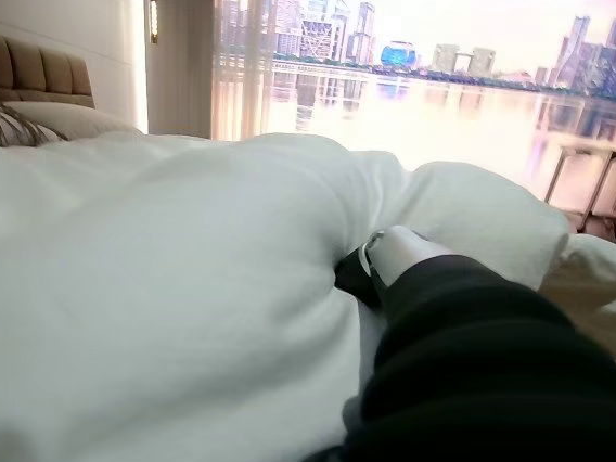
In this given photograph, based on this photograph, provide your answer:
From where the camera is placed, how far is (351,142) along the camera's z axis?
2679mm

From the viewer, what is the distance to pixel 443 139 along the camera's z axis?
2.657m

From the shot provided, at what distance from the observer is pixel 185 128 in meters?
2.583

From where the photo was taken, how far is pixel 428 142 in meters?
2.667

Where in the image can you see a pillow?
(48,120)

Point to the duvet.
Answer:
[136,307]

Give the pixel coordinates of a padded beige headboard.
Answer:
(15, 63)

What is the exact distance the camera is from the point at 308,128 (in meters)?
2.644
